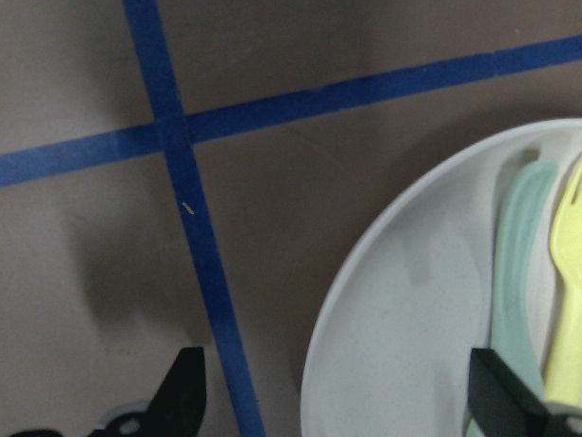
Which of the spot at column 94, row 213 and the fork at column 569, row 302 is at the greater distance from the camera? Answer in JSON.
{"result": "fork at column 569, row 302"}
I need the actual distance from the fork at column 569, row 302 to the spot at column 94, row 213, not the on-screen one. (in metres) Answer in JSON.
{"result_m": 0.203}
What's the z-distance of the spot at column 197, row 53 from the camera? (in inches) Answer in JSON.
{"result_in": 6.0}
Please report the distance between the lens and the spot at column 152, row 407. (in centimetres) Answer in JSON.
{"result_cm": 10.6}
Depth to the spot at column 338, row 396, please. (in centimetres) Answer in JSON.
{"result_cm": 19.5}
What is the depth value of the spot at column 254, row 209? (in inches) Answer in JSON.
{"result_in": 6.8}
